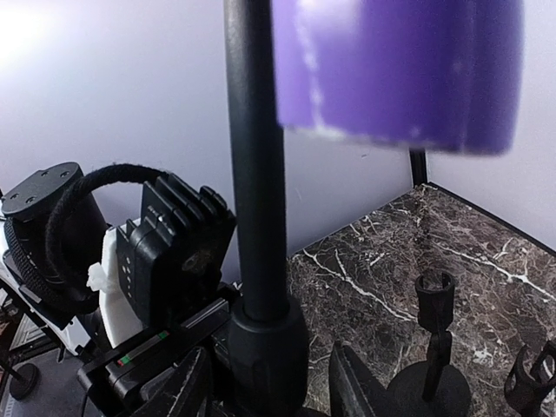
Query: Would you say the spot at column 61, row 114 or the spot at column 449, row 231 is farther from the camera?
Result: The spot at column 449, row 231 is deeper.
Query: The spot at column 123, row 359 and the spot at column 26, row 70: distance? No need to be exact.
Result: About 541 millimetres apart.
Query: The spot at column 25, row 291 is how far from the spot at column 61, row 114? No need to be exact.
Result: The distance is about 387 millimetres.
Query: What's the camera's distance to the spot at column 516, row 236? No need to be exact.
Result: 421 millimetres, roughly.
